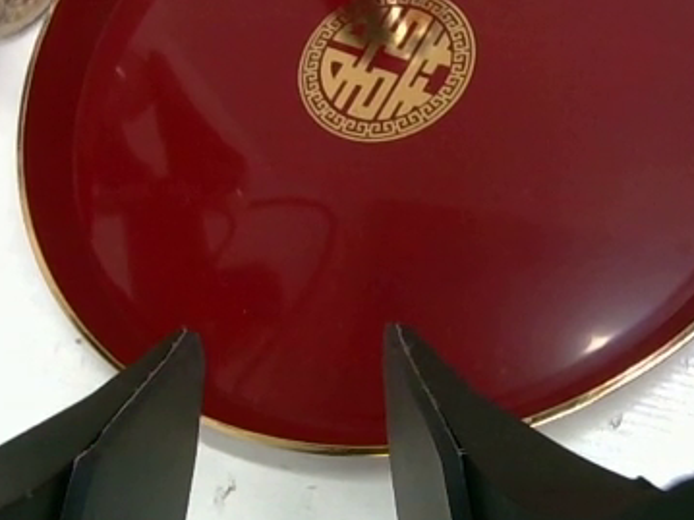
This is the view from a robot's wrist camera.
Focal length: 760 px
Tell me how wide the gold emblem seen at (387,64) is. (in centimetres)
approx. 7.0 centimetres
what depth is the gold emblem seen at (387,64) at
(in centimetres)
approx. 29.5 centimetres
